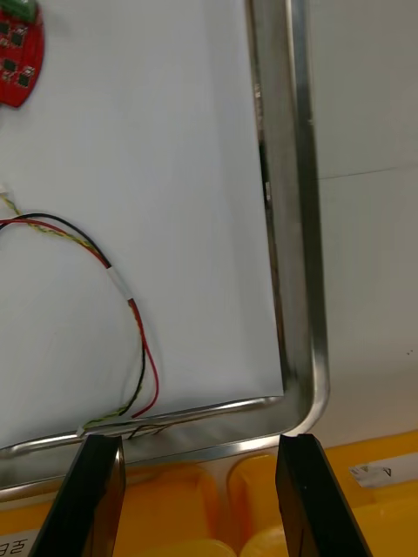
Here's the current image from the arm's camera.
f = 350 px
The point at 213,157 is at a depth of 209 millimeters.
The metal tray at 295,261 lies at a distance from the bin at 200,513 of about 179 millimeters.
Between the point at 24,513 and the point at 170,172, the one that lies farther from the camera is the point at 24,513.
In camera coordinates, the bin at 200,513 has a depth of 228 millimeters.
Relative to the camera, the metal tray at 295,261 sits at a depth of 209 millimeters.
